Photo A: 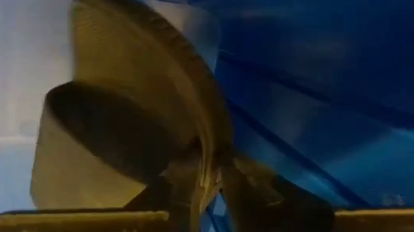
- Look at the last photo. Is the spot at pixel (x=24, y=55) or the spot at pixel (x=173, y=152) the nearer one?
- It looks like the spot at pixel (x=173, y=152) is nearer.
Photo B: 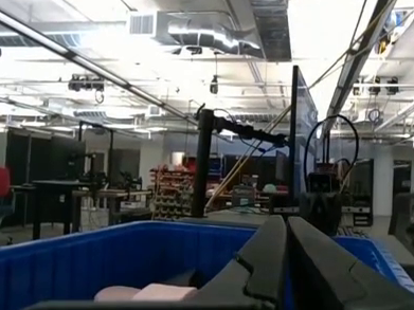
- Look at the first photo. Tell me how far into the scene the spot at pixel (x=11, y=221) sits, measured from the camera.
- Depth: 0.034 meters.
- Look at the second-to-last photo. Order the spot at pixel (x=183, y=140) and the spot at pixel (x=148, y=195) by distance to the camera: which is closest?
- Going with the spot at pixel (x=148, y=195).
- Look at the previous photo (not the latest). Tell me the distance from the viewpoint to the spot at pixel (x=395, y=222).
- I'd say 0.039 meters.
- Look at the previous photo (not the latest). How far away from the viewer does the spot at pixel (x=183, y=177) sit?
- Its depth is about 0.074 meters.
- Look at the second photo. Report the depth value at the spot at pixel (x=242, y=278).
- Depth: 0.064 meters.
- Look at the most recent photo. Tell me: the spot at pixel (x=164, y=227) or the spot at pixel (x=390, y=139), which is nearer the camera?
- It looks like the spot at pixel (x=164, y=227) is nearer.
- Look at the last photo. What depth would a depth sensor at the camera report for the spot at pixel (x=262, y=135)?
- Maybe 1.395 meters.
